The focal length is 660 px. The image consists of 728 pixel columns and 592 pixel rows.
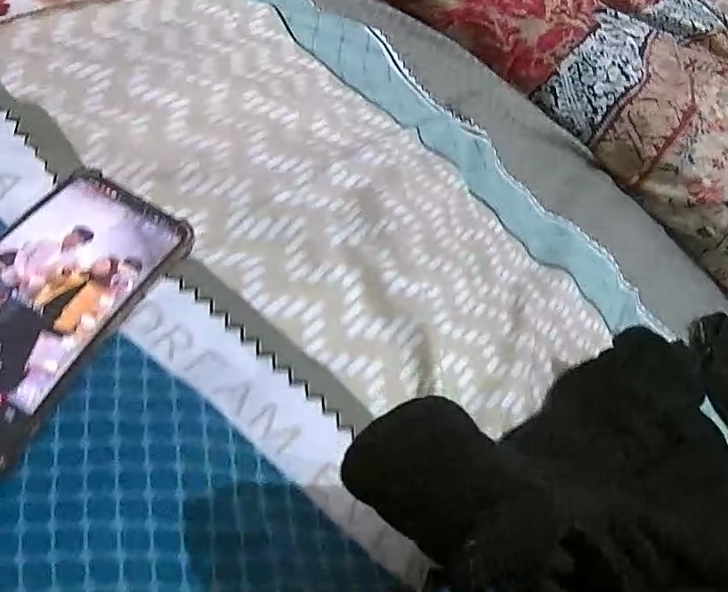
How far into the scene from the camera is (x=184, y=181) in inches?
13.39

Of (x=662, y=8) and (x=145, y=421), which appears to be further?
(x=662, y=8)

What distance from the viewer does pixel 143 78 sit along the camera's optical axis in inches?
14.90

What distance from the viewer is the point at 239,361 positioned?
28.3cm

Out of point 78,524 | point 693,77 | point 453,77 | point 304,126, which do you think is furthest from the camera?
point 693,77

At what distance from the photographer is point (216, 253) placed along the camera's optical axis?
32.0 cm

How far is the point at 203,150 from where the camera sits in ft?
1.191

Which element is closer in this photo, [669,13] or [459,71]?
[459,71]

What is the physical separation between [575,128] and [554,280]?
0.889 feet

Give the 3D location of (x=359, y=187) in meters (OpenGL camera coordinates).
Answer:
(-0.004, 0.067, -0.408)

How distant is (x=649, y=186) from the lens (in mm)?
670

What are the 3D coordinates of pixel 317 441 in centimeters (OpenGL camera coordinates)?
(-2.0, -6.0, -27.5)

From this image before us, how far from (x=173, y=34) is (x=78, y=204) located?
0.634ft

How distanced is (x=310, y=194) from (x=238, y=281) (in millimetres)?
87

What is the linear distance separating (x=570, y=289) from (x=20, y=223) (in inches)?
14.74

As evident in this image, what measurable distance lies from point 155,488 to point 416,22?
0.558 m

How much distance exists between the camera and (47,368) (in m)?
0.233

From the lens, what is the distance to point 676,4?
82.1 cm

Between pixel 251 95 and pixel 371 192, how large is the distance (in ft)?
0.348

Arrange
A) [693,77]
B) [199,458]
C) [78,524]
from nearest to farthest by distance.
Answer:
[78,524]
[199,458]
[693,77]

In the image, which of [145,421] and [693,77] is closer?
[145,421]

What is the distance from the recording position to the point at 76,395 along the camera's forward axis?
0.773 ft

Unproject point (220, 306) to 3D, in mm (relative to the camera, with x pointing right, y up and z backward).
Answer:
(-65, -3, -299)
